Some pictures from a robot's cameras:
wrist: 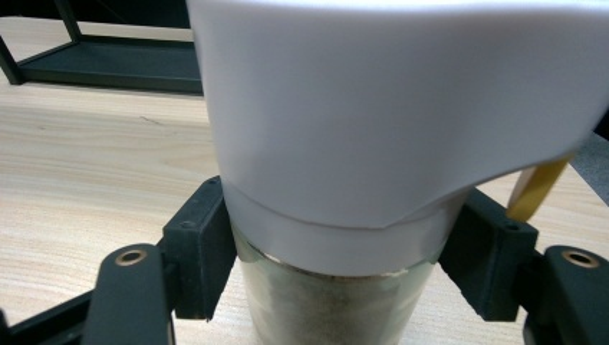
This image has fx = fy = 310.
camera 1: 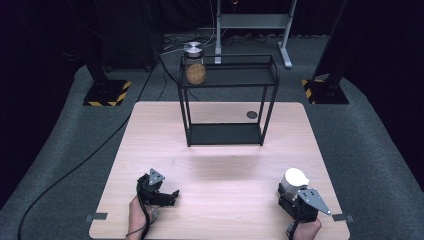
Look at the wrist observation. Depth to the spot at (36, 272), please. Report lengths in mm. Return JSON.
{"answer_mm": 165}
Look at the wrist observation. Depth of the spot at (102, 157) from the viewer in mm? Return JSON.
{"answer_mm": 248}
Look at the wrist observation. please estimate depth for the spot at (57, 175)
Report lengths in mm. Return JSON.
{"answer_mm": 229}
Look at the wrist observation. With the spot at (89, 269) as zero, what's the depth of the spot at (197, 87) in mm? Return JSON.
{"answer_mm": 174}
